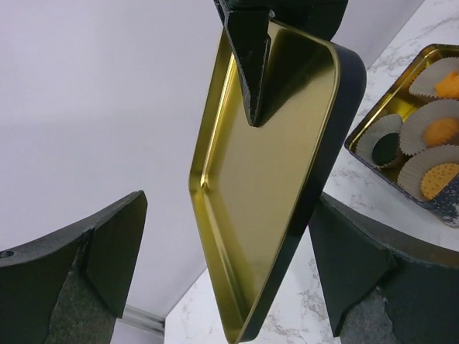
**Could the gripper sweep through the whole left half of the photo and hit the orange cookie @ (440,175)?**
no

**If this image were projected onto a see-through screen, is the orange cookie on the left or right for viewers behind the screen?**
left

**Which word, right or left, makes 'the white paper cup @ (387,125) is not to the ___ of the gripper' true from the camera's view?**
left

